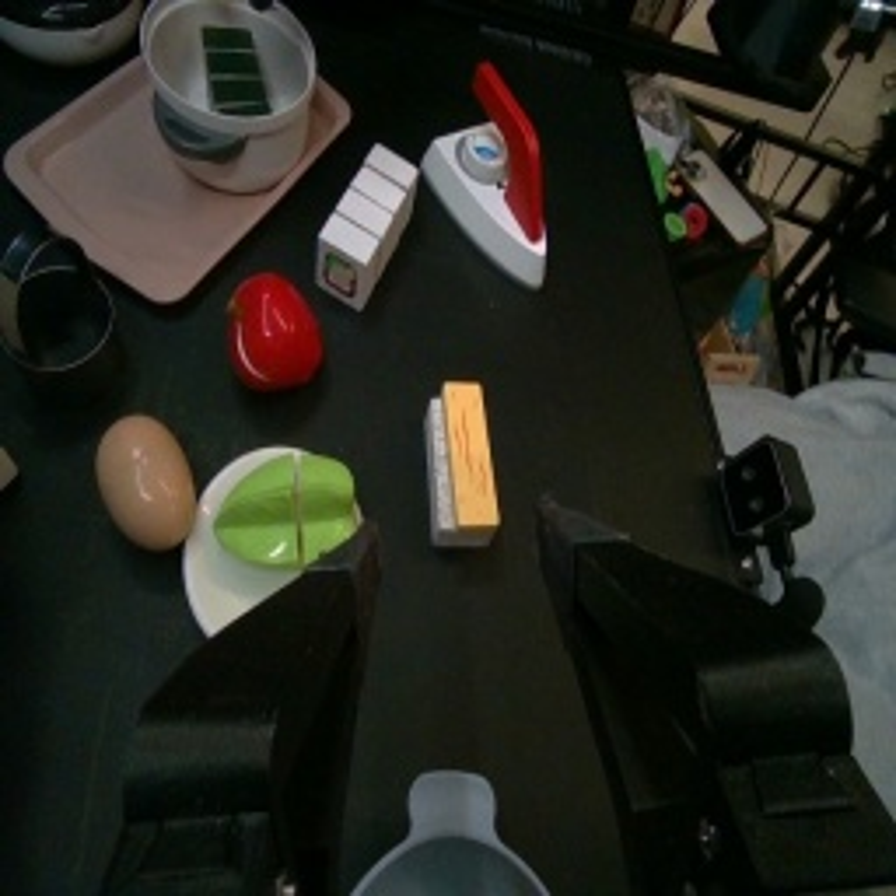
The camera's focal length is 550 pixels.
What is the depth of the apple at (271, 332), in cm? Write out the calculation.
Real span ≈ 5.6 cm
Endpoints: (229, 332), (320, 332)
Apparent span = 320 - 229 = 91 px
Depth = focal length · real span / apparent span = 550 · 5.6 / 91 = 33.8 cm
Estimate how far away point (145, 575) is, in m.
0.31
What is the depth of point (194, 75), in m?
0.42
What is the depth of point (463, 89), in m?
0.54
